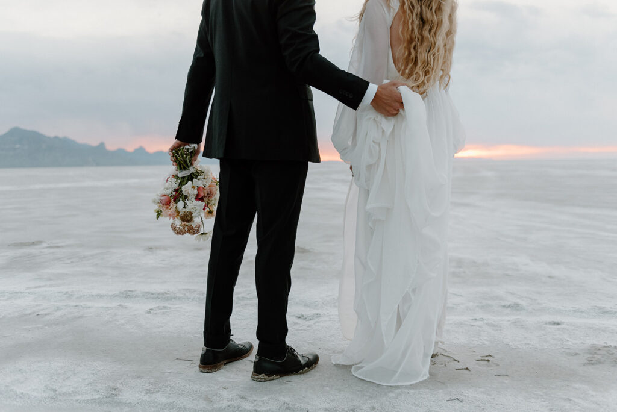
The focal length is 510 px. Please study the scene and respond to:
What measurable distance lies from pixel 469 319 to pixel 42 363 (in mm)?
2452

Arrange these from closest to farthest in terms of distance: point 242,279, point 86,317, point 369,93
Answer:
1. point 369,93
2. point 86,317
3. point 242,279

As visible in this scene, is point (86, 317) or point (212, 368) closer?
point (212, 368)

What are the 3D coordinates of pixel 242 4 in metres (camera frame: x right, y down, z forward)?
(-0.28, -0.87, 2.20)

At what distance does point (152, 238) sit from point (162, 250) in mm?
901

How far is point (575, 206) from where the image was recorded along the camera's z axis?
9.77m

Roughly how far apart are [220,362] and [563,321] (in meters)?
2.11

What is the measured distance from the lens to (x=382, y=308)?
2.33m

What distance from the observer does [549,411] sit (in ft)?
6.86

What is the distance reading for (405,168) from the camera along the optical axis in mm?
2275

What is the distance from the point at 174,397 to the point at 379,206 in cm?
123

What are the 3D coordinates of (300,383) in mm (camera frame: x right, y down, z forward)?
(-35, 814, 2344)

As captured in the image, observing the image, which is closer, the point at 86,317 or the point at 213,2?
the point at 213,2

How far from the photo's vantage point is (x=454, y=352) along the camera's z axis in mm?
2717

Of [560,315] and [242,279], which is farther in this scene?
[242,279]

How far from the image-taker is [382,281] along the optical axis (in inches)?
92.1

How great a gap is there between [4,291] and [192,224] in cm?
211

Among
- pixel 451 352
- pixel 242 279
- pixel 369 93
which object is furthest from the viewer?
pixel 242 279

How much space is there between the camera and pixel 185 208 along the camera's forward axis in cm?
264

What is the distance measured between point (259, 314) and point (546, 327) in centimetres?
180

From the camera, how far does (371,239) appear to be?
242 centimetres

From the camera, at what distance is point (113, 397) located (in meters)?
2.20

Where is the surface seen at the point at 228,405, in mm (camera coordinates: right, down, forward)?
(-334, 830, 2123)
